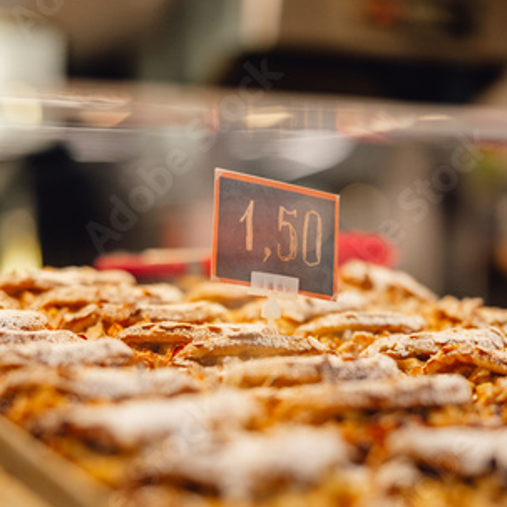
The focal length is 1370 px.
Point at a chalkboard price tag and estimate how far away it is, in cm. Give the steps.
Pixel: (275, 233)
Opposite edges: (215, 204), (337, 261)
Span in pixels = sqrt((337 - 215)**2 + (261 - 204)**2) = 135 px
Real span ~ 7.6 cm
Depth = focal length * real span / span in pixels = 1370 * 7.6 / 135 = 77.1 cm
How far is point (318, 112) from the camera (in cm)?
96.7
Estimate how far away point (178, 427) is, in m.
0.575
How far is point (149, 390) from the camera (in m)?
0.624
